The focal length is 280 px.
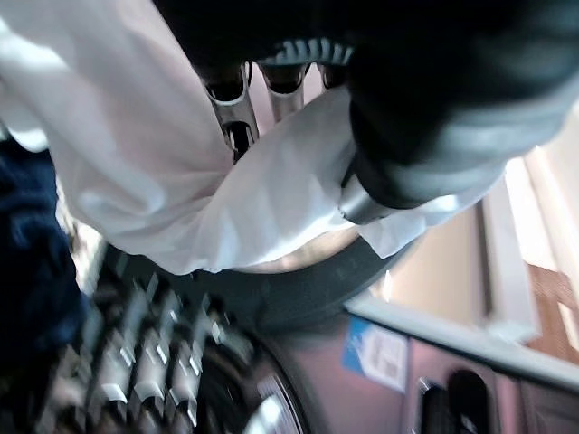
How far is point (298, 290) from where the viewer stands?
0.293 m

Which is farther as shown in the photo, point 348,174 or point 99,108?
point 99,108

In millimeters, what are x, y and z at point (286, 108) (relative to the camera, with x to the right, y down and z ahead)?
(-4, -54, 121)

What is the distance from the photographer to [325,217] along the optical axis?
10.0 cm

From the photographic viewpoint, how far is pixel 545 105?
1.93 inches

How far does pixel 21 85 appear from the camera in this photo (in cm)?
12.2

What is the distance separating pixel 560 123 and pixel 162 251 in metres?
0.146

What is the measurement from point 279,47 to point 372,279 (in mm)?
244

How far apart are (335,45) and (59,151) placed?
0.470 ft

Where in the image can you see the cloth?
(136,180)

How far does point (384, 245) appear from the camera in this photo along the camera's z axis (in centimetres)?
13.4

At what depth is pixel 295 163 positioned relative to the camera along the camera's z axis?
96mm

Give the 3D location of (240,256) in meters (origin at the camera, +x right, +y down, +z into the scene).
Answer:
(-0.023, 0.010, 0.120)

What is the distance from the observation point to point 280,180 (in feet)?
0.328

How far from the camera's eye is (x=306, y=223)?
0.102 meters

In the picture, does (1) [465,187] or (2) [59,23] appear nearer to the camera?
(1) [465,187]

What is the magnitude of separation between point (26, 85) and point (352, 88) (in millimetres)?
145

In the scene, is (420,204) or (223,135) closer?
(420,204)
